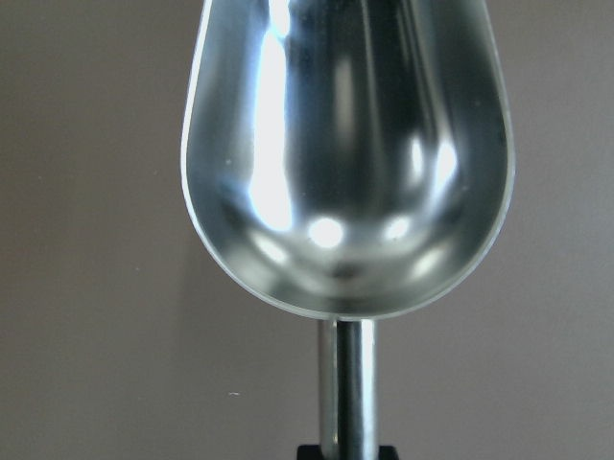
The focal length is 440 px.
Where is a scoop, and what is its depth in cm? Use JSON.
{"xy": [348, 152], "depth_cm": 12.3}
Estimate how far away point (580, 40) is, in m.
0.260
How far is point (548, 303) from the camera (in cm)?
27.0
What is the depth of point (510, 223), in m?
0.268
